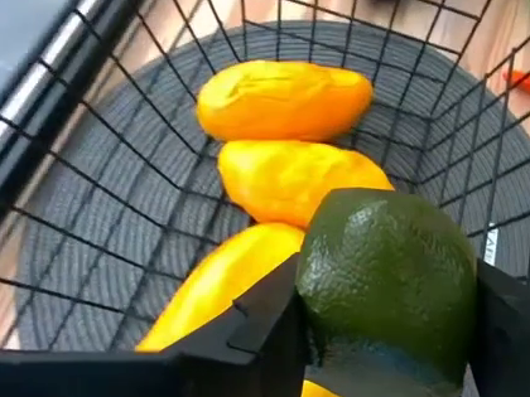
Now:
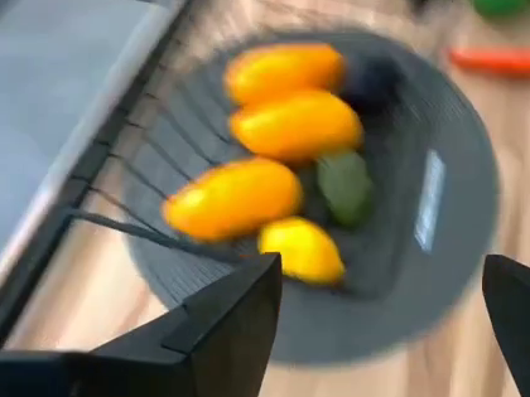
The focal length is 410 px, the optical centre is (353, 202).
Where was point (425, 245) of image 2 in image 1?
hidden
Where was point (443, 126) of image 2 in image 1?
[500, 181]
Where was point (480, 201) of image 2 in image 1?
out of view
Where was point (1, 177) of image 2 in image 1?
out of view
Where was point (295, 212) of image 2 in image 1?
hidden
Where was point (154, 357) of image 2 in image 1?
on the gripper
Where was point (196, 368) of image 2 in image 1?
on the gripper
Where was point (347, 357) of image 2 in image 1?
out of view
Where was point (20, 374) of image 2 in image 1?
on the gripper
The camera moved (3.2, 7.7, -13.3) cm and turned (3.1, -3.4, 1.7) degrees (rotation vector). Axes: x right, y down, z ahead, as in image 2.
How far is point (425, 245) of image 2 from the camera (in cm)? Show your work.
Same point in image 1: hidden, so can't triangulate
Estimated depth ~ 37.9 cm
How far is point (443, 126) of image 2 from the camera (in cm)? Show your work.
Same point in image 1: (500, 181)
Lens distortion: small
Corrected for the turn = (500, 181) rotated by (-3.1, 3.4, -1.7) degrees = (527, 198)
Parallax in x = 527 - 443 = 84 px
Pixels from centre = 527 - 353 = 174 px
Depth = (focal length * move right - pixels from centre * move ahead) / parallax = (410 * 3.2 - 174 * (-13.3)) / 84 = (1312 - (-2314.2)) / 84 = 3626.2 / 84 = 43.2 cm
